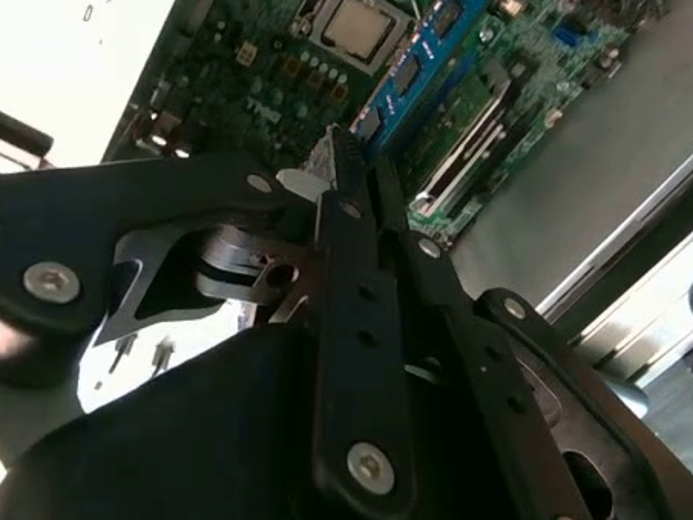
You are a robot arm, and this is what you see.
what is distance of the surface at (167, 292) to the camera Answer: 11 centimeters
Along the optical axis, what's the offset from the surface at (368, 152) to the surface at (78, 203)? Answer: -7 centimeters
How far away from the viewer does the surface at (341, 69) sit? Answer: 40 centimeters
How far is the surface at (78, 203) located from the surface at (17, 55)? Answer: 21 centimeters
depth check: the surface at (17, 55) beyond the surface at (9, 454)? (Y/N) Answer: Y
